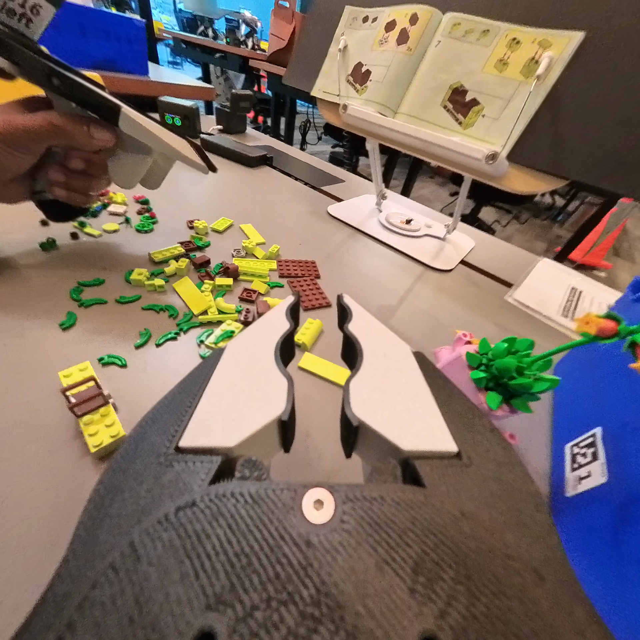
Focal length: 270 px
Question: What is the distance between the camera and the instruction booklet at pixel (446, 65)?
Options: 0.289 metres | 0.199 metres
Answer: 0.289 metres

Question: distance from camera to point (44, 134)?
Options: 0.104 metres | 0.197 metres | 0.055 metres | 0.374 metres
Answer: 0.197 metres

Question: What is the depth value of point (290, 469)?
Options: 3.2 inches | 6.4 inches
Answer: 6.4 inches

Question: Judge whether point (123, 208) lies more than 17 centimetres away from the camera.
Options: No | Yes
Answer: Yes

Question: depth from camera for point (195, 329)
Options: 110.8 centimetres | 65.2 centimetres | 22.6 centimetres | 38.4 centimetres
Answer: 22.6 centimetres

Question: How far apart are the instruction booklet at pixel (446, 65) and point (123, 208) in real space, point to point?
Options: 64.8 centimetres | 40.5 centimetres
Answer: 40.5 centimetres

